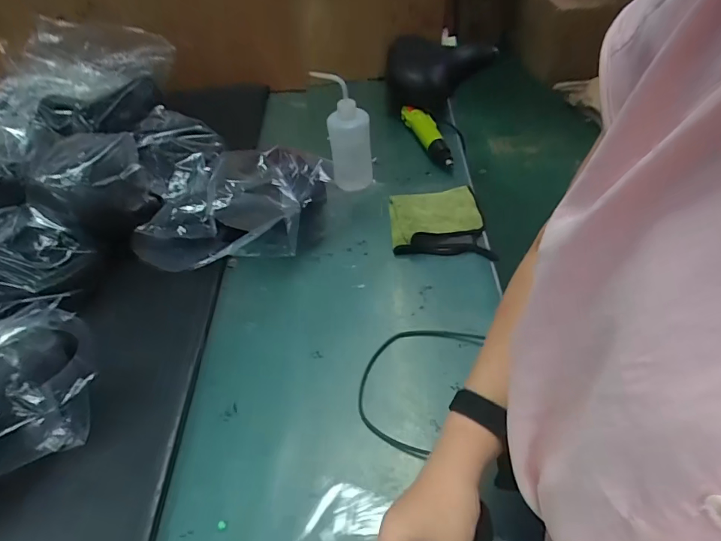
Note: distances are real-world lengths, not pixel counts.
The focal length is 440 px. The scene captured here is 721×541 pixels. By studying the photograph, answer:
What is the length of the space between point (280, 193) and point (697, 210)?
1.714 feet

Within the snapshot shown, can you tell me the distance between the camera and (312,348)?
0.624m

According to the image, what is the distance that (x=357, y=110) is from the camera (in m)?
0.745

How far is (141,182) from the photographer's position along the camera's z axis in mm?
722

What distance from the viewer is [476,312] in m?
0.631

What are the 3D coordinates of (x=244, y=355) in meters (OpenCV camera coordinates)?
(-0.165, 0.121, 0.620)

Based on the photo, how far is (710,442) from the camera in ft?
0.534

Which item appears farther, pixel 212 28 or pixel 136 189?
pixel 212 28

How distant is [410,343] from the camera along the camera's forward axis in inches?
24.18

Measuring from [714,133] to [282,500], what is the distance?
50.5cm

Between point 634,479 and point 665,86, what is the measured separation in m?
0.171

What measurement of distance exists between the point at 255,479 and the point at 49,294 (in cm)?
40.8

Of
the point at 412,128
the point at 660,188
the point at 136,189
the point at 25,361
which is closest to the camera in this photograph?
the point at 660,188

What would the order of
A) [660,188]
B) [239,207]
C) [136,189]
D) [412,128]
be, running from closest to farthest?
1. [660,188]
2. [239,207]
3. [136,189]
4. [412,128]

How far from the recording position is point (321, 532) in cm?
47.1

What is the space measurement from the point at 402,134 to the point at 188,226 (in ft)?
1.724

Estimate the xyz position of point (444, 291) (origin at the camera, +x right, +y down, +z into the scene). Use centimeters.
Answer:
(12.9, 3.1, 66.6)

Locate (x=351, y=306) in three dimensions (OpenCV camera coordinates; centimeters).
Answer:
(-1.3, 5.5, 67.0)

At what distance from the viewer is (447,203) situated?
0.790 meters

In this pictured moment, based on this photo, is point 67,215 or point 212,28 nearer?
point 67,215

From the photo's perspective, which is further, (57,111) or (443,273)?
(57,111)

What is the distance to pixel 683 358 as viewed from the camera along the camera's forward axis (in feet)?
0.570

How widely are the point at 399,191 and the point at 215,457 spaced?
530 millimetres
